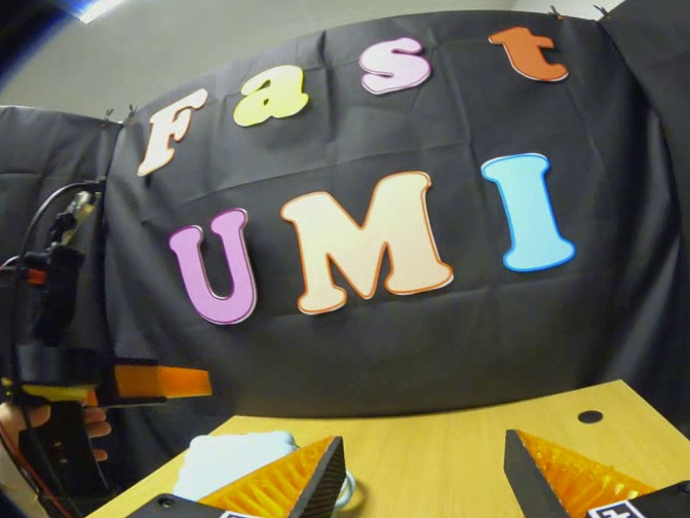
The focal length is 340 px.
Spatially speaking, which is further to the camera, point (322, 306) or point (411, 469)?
point (322, 306)

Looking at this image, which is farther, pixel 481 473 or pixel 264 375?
pixel 264 375

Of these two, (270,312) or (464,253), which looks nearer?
(464,253)

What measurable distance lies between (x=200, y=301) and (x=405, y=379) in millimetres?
622

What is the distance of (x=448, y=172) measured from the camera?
0.728 m

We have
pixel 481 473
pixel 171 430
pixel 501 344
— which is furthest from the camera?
pixel 171 430

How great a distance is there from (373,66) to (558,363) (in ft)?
3.460

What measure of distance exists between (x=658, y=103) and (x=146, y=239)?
1608 millimetres

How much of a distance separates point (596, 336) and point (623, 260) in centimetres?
22.5

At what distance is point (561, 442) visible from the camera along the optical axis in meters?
0.433

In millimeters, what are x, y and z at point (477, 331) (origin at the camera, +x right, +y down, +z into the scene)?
(299, 185, 680)

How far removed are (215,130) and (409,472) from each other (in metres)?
1.167

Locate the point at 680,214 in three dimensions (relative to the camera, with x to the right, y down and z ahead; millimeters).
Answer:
(806, -174, 485)

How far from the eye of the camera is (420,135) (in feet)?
2.485

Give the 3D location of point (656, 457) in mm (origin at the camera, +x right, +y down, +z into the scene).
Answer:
(505, 372, 253)

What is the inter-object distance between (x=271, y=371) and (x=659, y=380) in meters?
1.086

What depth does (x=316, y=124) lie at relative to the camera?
83.4 cm

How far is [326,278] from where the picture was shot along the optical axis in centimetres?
79.0

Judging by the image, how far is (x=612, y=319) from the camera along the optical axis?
1.874 feet

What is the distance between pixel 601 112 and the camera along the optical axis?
58.4 centimetres

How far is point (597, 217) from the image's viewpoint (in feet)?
1.934

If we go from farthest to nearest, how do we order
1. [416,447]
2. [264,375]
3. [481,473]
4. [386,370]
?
[264,375], [386,370], [416,447], [481,473]

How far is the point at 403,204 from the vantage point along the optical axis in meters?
0.751
